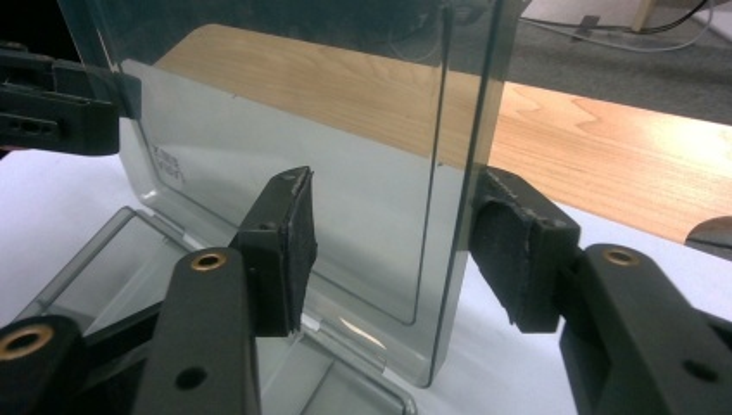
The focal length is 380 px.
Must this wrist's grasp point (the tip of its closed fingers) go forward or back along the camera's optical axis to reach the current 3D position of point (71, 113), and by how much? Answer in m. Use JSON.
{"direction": "forward", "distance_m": 0.039}

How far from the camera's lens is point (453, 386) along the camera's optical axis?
6.40 inches

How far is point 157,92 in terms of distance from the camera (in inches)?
7.13

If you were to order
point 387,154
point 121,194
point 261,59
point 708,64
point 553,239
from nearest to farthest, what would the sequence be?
1. point 553,239
2. point 387,154
3. point 261,59
4. point 121,194
5. point 708,64

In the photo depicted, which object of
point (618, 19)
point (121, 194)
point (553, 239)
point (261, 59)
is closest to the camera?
point (553, 239)

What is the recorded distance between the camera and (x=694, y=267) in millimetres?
162

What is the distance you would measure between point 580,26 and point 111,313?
60.41 inches

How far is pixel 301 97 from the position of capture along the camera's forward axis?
11.7cm

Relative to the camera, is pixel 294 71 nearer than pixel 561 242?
No

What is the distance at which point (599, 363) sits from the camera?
0.202 feet

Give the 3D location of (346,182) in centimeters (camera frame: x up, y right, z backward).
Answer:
(0.8, -0.6, -11.8)

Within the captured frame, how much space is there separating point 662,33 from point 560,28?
29.1cm

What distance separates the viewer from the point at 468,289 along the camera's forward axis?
183 millimetres

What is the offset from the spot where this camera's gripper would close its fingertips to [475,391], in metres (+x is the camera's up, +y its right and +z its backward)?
(-0.072, 0.038, -0.047)

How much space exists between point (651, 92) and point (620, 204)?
1.121 m

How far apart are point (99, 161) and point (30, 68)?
16.0 centimetres

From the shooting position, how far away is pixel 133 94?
0.639ft

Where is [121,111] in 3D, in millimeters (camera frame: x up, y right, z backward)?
(53, -135, -206)

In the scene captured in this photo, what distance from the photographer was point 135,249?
0.720 feet

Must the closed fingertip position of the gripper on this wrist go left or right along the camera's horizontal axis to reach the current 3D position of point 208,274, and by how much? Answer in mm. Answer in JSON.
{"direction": "left", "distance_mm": 36}

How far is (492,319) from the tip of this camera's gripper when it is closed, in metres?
0.090

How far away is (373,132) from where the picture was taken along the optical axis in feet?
0.337

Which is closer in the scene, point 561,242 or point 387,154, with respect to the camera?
point 561,242

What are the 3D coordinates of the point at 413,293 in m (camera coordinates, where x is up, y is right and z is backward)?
(-0.026, 0.015, -0.116)

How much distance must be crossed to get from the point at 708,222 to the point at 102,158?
0.436 m

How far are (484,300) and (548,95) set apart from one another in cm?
16.5

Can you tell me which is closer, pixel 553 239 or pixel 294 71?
pixel 553 239
